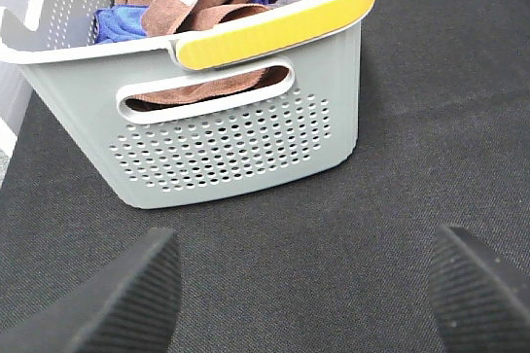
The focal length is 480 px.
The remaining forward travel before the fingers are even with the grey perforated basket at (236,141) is 256mm.
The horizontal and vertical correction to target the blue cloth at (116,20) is 186mm to the left and 6mm up.
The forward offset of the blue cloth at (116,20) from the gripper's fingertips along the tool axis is 406mm.
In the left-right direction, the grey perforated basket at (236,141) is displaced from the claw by 50mm to the left.
